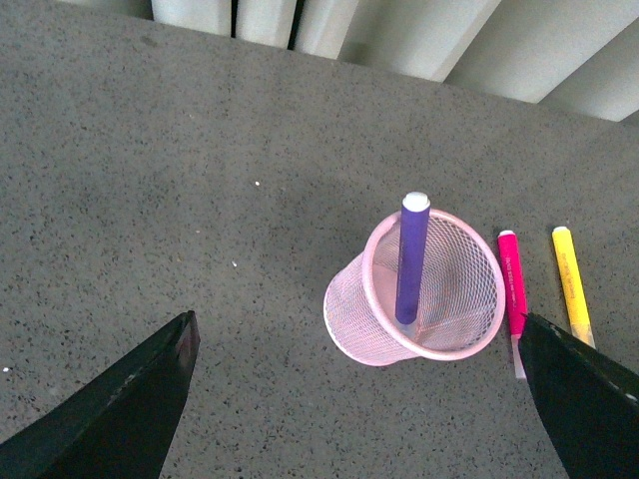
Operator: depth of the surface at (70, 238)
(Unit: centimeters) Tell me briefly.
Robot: The camera is 27.2 centimeters from the surface at (70, 238).
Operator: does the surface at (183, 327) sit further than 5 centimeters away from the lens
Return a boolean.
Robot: True
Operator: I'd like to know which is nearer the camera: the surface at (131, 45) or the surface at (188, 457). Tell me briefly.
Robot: The surface at (188, 457) is closer to the camera.
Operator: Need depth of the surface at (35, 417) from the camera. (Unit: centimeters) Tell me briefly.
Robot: Roughly 22.8 centimeters.
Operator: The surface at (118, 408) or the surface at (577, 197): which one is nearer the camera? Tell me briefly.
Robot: The nearer one is the surface at (118, 408).
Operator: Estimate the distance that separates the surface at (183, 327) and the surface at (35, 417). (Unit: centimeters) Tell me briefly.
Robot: ~20.7 centimeters
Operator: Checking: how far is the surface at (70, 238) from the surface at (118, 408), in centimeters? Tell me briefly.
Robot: I get 24.8 centimeters.
